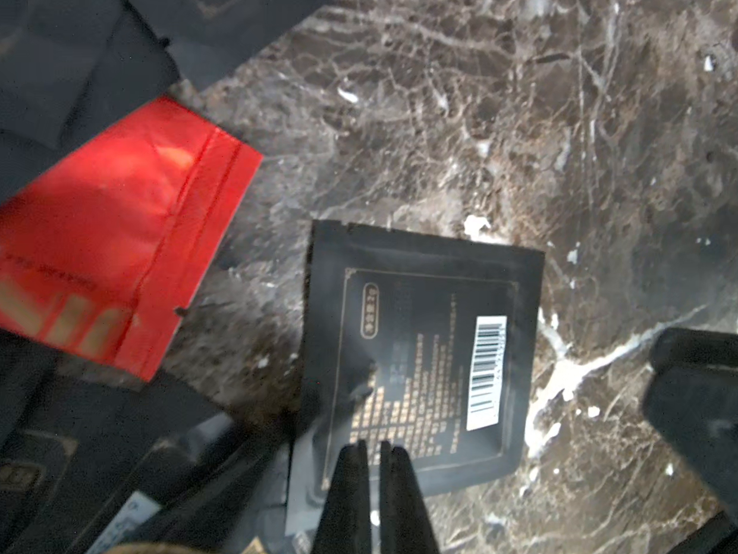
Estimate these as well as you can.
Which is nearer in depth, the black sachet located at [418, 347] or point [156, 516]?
point [156, 516]
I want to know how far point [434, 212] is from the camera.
0.127 meters
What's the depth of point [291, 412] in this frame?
0.120 meters
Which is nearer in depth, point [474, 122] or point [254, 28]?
point [254, 28]
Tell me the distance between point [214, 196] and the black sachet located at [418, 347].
0.076 meters
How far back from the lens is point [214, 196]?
0.094 meters
